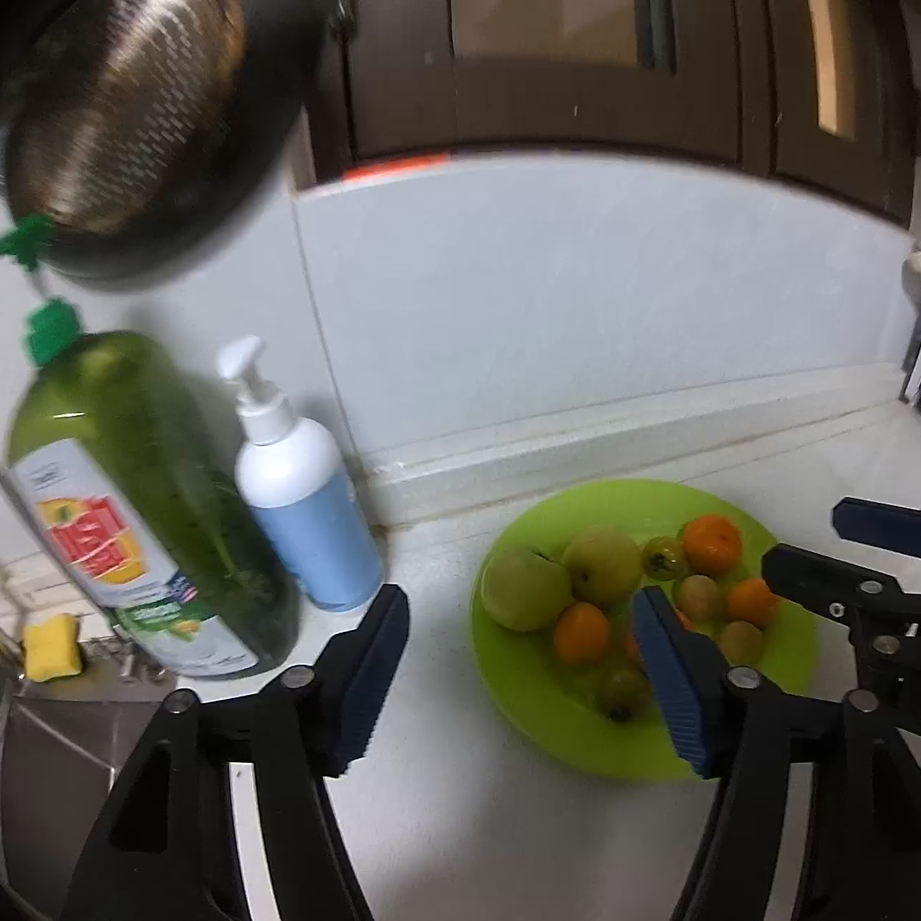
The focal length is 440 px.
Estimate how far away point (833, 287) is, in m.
0.328
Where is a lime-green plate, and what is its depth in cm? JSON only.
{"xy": [547, 698], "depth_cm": 21.2}
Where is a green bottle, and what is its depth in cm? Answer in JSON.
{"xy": [161, 535], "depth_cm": 15.0}
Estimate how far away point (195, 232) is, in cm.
16.1
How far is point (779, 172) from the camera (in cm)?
30.0
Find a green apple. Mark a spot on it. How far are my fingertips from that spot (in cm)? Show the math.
Where the fingertips would meet: at (519, 594), depth ≈ 13.1 cm
Green apple: at (523, 589), depth ≈ 22.6 cm
Ahead = object depth - fingertip depth = 22.6 - 13.1 = 9.5 cm
Right of the fingertips ≈ 0.2 cm
Down from the fingertips ≈ 2.3 cm
Total distance = sqrt(ahead^2 + right^2 + down^2) = sqrt(9.5^2 + 0.2^2 + 2.3^2) = 9.8 cm
